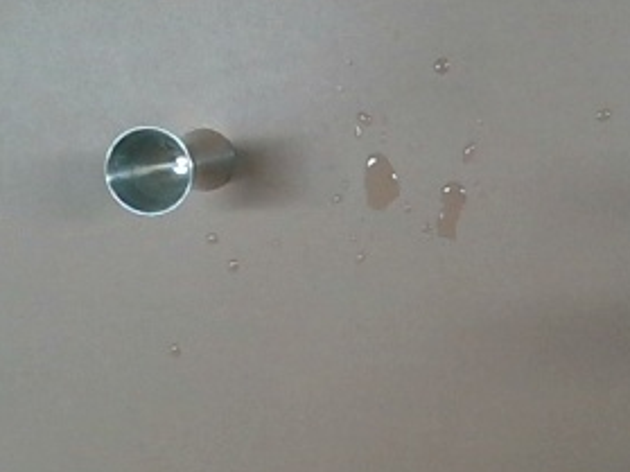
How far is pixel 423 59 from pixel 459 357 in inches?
8.00

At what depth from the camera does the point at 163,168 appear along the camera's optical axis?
498 millimetres

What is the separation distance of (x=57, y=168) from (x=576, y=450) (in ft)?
1.340

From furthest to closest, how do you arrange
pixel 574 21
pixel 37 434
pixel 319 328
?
pixel 37 434 → pixel 319 328 → pixel 574 21

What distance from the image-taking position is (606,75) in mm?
558

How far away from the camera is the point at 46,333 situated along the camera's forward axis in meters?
0.634

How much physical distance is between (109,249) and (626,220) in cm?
35.3

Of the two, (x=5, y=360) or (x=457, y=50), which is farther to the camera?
(x=5, y=360)

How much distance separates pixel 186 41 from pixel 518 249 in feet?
0.854

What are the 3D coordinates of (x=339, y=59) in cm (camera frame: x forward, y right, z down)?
(58.0, 1.8, -11.6)

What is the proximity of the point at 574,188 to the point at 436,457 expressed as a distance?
0.691 ft

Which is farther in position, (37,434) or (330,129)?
(37,434)

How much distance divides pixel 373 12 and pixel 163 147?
0.570 ft

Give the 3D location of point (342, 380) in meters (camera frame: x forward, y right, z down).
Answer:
(0.611, 0.020, 0.101)

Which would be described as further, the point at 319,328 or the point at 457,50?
the point at 319,328

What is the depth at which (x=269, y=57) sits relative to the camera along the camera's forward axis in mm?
586

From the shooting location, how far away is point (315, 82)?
584 millimetres

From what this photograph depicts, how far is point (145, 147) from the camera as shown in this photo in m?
0.494

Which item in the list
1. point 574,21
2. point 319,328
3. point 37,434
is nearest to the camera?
point 574,21

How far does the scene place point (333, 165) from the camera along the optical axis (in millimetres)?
590

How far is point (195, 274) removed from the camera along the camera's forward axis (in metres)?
0.613

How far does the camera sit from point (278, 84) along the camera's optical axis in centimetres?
58.7

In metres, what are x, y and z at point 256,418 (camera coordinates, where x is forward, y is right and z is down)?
(0.624, -0.040, 0.130)
